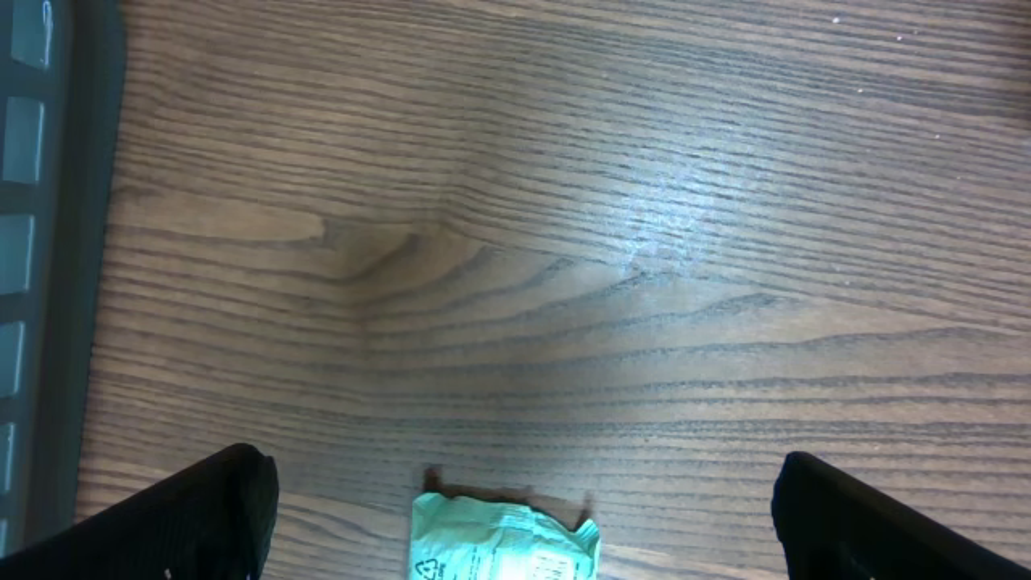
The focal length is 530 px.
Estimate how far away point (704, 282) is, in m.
0.212
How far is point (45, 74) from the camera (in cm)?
16.6
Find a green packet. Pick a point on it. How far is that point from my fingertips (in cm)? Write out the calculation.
Where the fingertips would meet: pixel (512, 476), depth ≈ 9.5 cm
Green packet: pixel (480, 540), depth ≈ 20.9 cm
Forward = object depth − fingertip depth = 20.9 − 9.5 = 11.4 cm
Right of the fingertips ≈ -1.4 cm
Down from the fingertips ≈ 6.7 cm
Distance = √(forward² + right² + down²) = √(11.4² + (-1.4)² + 6.7²) = 13.3 cm
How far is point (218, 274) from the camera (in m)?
0.219
